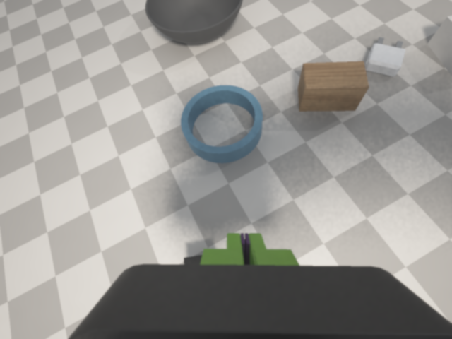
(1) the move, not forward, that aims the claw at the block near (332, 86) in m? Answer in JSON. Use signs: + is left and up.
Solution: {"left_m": -0.098, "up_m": 0.120}
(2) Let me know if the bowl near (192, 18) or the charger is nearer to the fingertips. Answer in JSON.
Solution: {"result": "charger"}
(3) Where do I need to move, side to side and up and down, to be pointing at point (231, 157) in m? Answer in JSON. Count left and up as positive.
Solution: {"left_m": 0.006, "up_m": 0.046}
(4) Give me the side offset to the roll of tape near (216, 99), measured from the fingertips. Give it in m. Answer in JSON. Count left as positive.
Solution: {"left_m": 0.024}
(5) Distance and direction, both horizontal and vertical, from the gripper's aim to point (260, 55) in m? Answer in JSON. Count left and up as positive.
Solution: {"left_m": -0.034, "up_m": 0.181}
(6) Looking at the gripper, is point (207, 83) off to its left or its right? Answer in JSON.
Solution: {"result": "left"}
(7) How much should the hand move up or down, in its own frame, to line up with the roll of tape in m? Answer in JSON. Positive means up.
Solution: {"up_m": 0.115}
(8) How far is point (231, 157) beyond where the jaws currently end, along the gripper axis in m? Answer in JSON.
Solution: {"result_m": 0.130}
